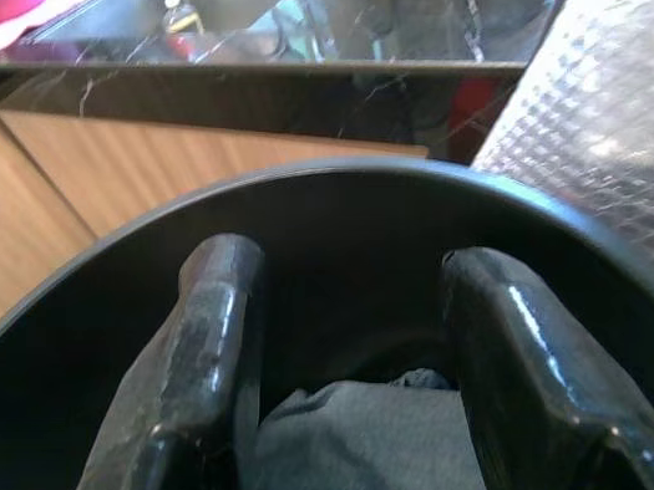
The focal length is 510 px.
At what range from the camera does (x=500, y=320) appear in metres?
0.072

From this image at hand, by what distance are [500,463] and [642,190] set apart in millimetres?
171

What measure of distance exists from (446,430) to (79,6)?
3.224 feet

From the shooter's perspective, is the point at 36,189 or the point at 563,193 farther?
the point at 36,189

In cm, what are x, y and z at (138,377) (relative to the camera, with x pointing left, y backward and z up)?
(2.3, -6.3, -1.7)

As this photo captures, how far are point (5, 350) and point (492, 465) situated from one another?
22.3 cm

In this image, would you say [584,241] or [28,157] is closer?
[584,241]

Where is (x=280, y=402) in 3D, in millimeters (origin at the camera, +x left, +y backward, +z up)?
(30, -336, -103)

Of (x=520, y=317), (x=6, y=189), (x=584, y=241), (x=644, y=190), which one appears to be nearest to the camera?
(x=520, y=317)

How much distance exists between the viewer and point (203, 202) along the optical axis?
0.793 ft

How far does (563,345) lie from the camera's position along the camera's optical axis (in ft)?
0.215

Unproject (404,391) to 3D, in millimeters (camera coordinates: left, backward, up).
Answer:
(-47, -313, -88)

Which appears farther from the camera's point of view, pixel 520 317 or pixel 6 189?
pixel 6 189

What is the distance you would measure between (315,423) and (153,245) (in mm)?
151

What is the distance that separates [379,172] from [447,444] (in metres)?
0.164

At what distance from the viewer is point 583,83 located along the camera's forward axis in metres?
0.194

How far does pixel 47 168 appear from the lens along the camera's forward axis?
0.964 m

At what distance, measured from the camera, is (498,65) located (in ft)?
1.292

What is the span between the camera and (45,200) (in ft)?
3.112

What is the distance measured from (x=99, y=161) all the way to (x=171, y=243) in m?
0.746

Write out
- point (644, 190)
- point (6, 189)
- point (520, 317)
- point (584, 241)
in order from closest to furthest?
point (520, 317), point (584, 241), point (644, 190), point (6, 189)

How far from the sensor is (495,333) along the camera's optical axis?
7.3cm

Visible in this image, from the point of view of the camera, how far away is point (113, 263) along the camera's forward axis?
9.64 inches
